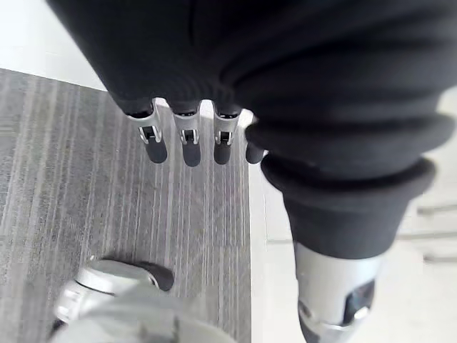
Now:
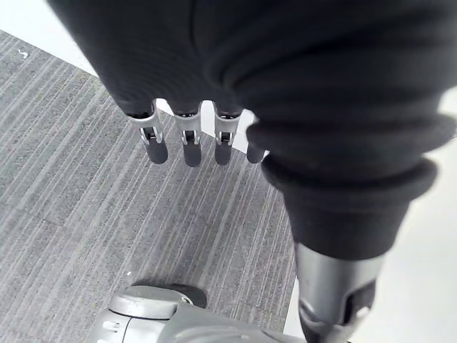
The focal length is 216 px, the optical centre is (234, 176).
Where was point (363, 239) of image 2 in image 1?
on the gripper
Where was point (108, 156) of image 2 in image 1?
[18, 149]
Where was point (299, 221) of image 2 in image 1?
on the gripper
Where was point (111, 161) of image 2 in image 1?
[23, 153]
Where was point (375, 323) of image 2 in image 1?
hidden
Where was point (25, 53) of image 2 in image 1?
out of view
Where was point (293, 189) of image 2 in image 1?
on the gripper
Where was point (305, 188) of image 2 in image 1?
on the gripper
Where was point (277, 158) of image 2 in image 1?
on the gripper
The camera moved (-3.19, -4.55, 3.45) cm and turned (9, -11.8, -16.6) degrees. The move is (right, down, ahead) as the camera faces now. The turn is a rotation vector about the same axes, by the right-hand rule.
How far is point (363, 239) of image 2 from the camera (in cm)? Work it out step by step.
Same point in image 1: it moves with the camera, so can't triangulate
Depth ≈ 6.2 cm
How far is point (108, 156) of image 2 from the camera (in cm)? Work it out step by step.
Same point in image 1: (18, 149)
Lens distortion: small
Corrected for the turn = (18, 149) rotated by (-9, 11.8, 16.6) degrees = (105, 140)
Parallax in y = 140 − 156 = -16 px
Pixels from centre = 140 − 176 = -36 px
Depth = (focal length × move down − pixels from centre × move ahead) ÷ parallax = (216 × (-4.55) − (-36) × 3.45) ÷ (-16) = (-982.8 − (-124.2)) ÷ (-16) = -858.6 ÷ (-16) = 53.7 cm
